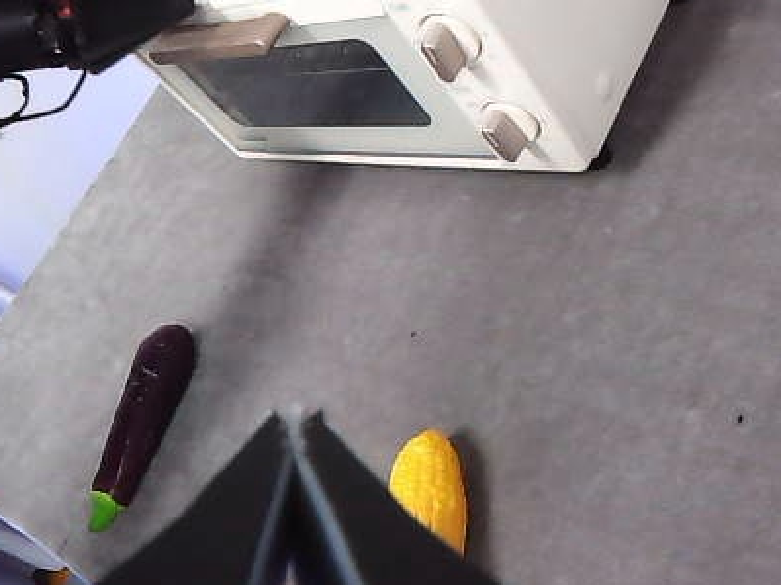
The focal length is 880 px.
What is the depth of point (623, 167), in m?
0.57
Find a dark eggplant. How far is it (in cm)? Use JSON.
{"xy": [139, 413], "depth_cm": 67.4}
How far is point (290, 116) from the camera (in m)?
0.67
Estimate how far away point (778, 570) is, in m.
0.39
